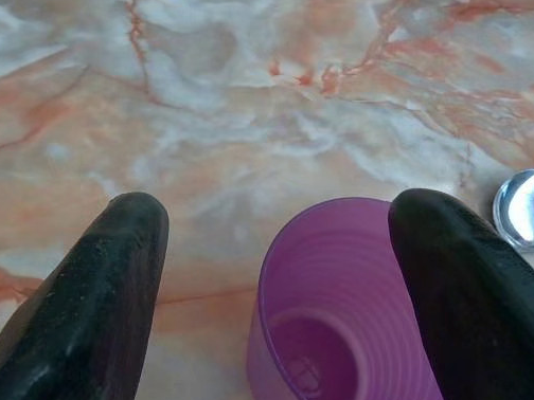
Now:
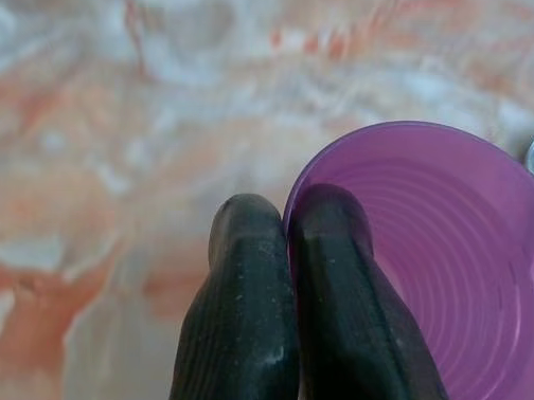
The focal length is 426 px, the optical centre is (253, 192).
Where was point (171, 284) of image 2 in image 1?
[171, 300]
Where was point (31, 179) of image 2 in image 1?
[35, 188]
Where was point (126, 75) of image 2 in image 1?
[131, 92]
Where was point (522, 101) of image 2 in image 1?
[491, 150]
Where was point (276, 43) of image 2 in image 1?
[274, 74]
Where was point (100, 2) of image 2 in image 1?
[105, 16]
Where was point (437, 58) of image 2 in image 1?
[418, 103]
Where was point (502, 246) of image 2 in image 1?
hidden
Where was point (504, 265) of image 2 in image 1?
hidden
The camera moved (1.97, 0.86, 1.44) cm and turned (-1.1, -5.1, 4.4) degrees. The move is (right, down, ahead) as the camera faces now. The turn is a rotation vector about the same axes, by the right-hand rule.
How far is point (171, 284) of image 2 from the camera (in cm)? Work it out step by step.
Same point in image 1: (171, 300)
Lens distortion: small
With the camera's turn undone = (171, 300) rotated by (1.1, 5.1, -4.4) degrees = (218, 295)
Shift in x = 218 − 171 = 47 px
Pixels from centre = 218 − 253 = -35 px
Depth = (focal length × move right − pixels from centre × move ahead) ÷ shift = (426 × 1.97 − (-35) × 1.44) ÷ 47 = (839.22 − (-50.4)) ÷ 47 = 889.62 ÷ 47 = 18.9 cm
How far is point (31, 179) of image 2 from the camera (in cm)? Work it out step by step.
Same point in image 1: (35, 188)
Lens distortion: small
With the camera's turn undone = (35, 188) rotated by (1.1, 5.1, -4.4) degrees = (81, 195)
Shift in x = 81 − 31 = 50 px
Pixels from centre = 81 − 253 = -172 px
Depth = (focal length × move right − pixels from centre × move ahead) ÷ shift = (426 × 1.97 − (-172) × 1.44) ÷ 50 = (839.22 − (-247.68)) ÷ 50 = 1086.9 ÷ 50 = 21.7 cm
